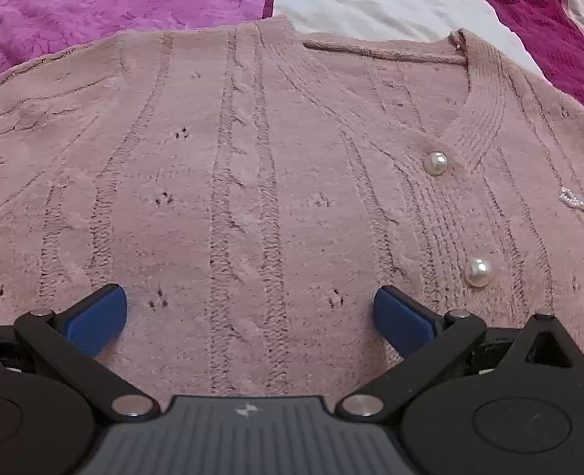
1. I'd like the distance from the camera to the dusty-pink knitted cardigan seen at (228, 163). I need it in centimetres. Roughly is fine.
About 19 cm.
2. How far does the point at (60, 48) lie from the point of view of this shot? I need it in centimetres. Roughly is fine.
Roughly 24 cm.
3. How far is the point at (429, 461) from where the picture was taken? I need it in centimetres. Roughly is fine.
The point at (429, 461) sits about 5 cm away.
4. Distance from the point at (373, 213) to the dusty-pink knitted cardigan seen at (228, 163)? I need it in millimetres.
They're about 75 mm apart.
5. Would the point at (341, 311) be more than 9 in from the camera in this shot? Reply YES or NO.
NO
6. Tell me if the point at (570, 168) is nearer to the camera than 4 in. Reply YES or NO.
NO
